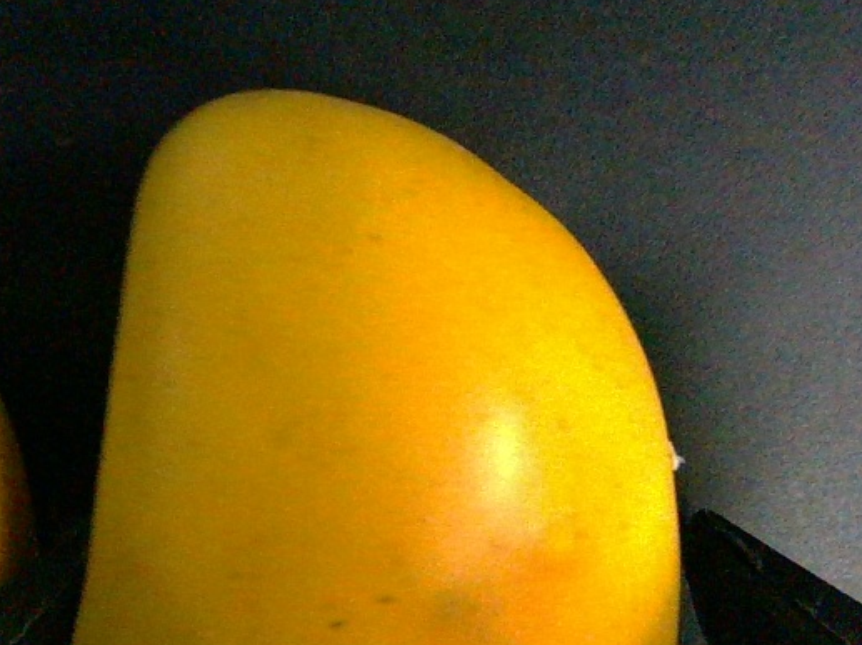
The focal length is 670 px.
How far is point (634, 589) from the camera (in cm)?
6.6
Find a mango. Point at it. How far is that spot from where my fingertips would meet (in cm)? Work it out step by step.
Where the fingertips would meet: at (407, 530), depth ~ 10.0 cm
Mango: at (372, 457), depth ~ 5.9 cm
Forward = object depth - fingertip depth = 5.9 - 10.0 = -4.1 cm
Right of the fingertips ~ -0.6 cm
Down from the fingertips ~ -1.6 cm
Total distance = sqrt(forward**2 + right**2 + down**2) = sqrt((-4.1)**2 + (-0.6)**2 + (-1.6)**2) = 4.4 cm
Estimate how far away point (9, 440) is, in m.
0.089
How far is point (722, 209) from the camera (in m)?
0.094
